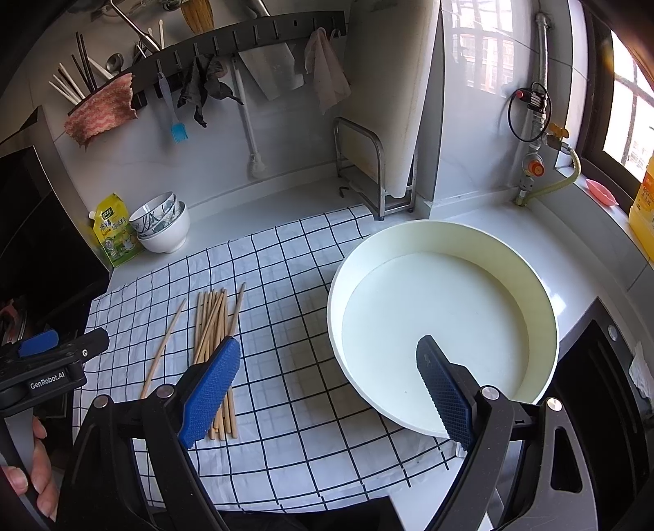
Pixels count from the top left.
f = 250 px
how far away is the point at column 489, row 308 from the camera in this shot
Roughly 0.297 m.
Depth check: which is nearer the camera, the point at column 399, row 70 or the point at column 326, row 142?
Looks like the point at column 399, row 70.
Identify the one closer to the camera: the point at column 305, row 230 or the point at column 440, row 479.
The point at column 440, row 479, by the look of it.
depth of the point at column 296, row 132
Around 0.504 m.
